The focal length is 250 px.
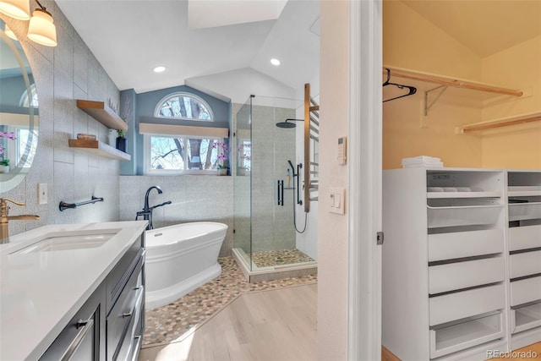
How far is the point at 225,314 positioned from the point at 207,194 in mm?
1913

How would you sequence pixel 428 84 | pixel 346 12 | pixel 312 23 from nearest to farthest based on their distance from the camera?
pixel 346 12 → pixel 428 84 → pixel 312 23

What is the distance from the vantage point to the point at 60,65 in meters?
1.75

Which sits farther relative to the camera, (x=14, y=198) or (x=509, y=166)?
(x=509, y=166)

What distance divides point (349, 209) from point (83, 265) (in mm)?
1017

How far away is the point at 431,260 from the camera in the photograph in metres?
1.42

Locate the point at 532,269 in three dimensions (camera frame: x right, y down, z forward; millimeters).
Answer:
(1782, 603, 1729)

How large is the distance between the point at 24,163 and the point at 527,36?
3461 mm

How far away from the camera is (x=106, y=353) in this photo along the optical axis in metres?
0.91

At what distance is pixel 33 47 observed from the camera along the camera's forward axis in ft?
4.69

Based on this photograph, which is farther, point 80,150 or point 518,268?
point 80,150

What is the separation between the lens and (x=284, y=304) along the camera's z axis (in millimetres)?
2412

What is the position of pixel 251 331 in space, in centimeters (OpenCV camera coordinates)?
(-15, 118, 199)

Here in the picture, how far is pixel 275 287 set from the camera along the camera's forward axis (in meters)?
2.81

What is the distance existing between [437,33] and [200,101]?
10.4 feet

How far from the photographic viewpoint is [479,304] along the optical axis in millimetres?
1535

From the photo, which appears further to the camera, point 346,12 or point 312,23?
point 312,23

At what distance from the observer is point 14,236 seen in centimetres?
124

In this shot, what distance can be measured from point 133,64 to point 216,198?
1986 mm

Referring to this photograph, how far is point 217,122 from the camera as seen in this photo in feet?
13.4

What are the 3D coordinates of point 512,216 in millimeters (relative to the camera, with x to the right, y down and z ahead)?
(1684, 247, 1771)

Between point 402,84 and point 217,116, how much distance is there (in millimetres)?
2910

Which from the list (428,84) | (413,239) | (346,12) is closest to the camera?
(346,12)
